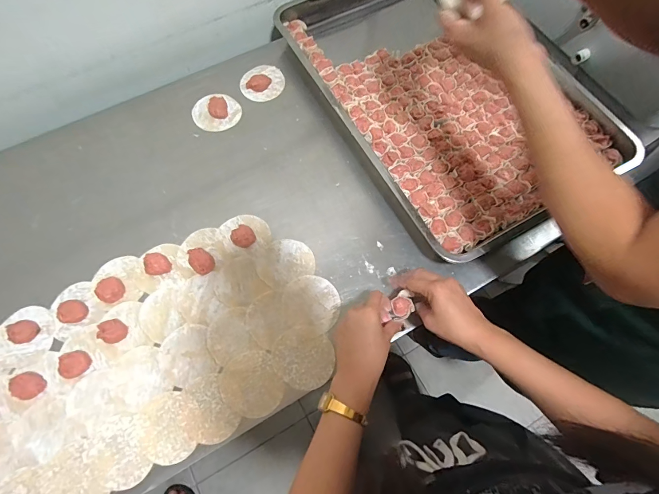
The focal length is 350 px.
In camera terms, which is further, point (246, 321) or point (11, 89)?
point (11, 89)

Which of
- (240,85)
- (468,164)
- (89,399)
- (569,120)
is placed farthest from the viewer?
(240,85)

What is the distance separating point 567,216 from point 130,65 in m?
0.747

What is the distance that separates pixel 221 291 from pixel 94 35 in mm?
502

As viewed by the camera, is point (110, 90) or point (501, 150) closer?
point (501, 150)

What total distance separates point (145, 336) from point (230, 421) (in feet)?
0.559

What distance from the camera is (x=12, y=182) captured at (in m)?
0.601

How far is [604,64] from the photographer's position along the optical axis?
69.9 centimetres

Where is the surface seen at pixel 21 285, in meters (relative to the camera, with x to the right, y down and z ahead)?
(-0.476, 0.060, 0.544)

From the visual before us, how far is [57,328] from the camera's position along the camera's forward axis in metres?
0.503

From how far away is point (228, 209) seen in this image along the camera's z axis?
0.573 m

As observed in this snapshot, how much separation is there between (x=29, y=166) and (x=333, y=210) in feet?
1.766

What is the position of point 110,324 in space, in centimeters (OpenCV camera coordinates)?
(-30.7, 10.9, 49.3)

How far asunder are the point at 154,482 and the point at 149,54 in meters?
0.708

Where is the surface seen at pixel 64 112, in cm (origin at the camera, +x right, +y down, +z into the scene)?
(-47.6, -24.2, 63.3)

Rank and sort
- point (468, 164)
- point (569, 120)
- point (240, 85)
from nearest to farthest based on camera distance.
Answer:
point (569, 120), point (468, 164), point (240, 85)

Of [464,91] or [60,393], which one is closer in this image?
[60,393]

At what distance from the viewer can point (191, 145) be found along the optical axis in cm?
62.1

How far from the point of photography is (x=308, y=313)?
50.7 centimetres

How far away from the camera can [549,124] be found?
0.347 metres

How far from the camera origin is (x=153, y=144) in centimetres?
62.9

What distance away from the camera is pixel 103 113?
668 millimetres

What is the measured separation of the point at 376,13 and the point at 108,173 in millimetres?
696
